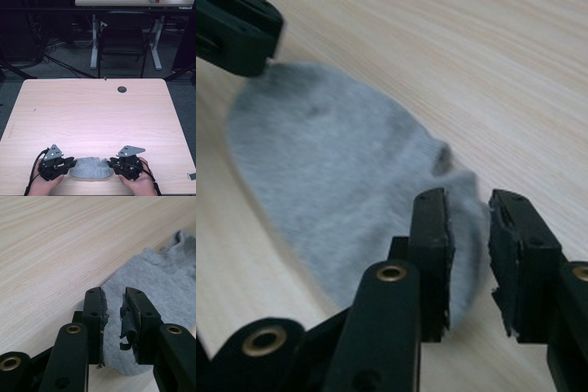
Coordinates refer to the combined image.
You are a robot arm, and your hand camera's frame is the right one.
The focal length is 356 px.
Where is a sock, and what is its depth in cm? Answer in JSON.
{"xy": [337, 175], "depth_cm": 17.4}
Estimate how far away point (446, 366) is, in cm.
13.1
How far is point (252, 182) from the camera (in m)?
0.179
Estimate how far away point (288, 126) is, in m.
0.192
